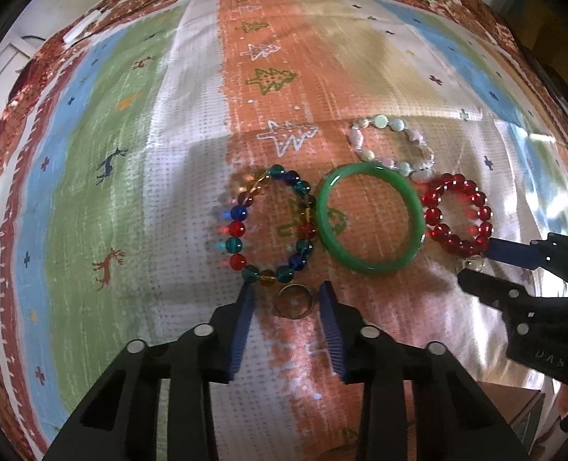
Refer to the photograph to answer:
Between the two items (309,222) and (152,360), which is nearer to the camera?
(152,360)

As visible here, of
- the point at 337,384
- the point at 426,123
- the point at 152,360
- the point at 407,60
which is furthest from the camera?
the point at 407,60

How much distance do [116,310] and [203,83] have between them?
0.194m

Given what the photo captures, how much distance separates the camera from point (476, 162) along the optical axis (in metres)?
0.148

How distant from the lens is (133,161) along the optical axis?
0.462ft

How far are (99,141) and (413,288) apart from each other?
0.276m

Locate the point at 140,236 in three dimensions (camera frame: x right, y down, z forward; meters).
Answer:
(-0.091, 0.003, 0.126)

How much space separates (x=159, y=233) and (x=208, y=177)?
0.153ft

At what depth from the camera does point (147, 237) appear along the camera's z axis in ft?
0.412

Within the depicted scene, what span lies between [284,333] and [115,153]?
184 millimetres

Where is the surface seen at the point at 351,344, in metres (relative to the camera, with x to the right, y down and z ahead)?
(0.024, 0.041, 0.072)

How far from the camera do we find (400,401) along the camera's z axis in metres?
0.044

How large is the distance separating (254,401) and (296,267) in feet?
0.264

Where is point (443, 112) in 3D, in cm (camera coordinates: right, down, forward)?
(15.3, -11.5, 16.2)

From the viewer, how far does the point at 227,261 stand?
0.124 metres

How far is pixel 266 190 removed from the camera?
0.138 meters

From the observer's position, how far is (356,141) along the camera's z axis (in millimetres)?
146

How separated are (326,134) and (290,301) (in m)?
0.113

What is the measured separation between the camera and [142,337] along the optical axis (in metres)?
0.107

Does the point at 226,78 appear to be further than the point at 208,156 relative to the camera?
Yes

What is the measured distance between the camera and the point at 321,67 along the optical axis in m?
0.174

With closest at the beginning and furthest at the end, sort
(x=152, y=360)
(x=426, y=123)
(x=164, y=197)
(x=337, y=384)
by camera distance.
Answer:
(x=152, y=360) → (x=337, y=384) → (x=164, y=197) → (x=426, y=123)

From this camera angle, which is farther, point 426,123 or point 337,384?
point 426,123
